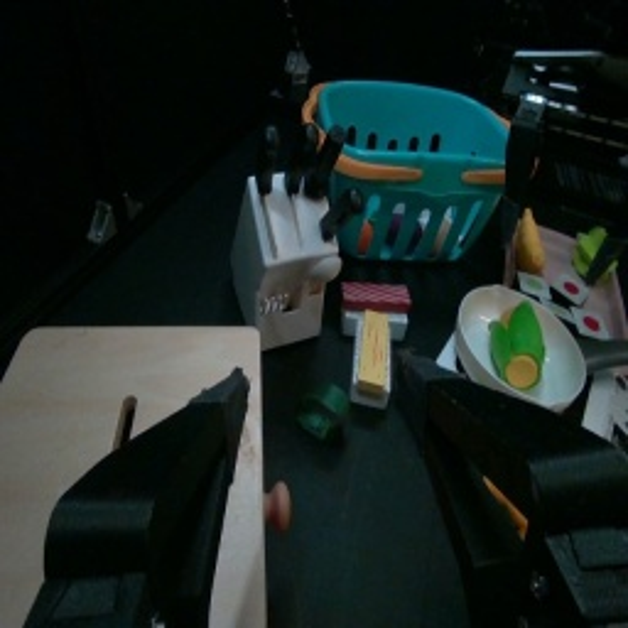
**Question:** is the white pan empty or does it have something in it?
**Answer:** it has a green and yellow toy that looks like corn in it.

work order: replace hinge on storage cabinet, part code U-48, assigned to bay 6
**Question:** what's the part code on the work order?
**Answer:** U-48

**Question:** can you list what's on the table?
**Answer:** there's a wooden board, a knife block, a teal basket, a white pan with a green and yellow toy in it, a few small blocks, a green round piece and a tray of toy food.

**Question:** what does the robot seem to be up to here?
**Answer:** handling toy kitchen items

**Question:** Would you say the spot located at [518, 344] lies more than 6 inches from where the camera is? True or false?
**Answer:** True.

